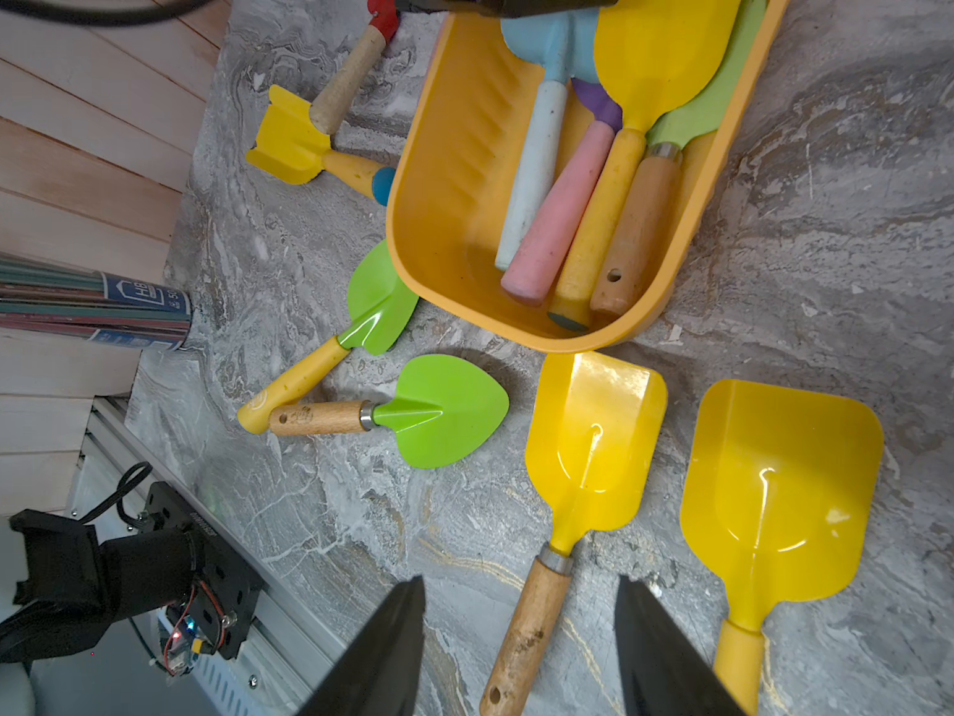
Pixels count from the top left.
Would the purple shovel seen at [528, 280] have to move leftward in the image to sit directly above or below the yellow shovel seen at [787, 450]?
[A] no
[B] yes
A
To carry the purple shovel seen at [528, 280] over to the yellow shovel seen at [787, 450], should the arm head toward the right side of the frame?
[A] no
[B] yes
B
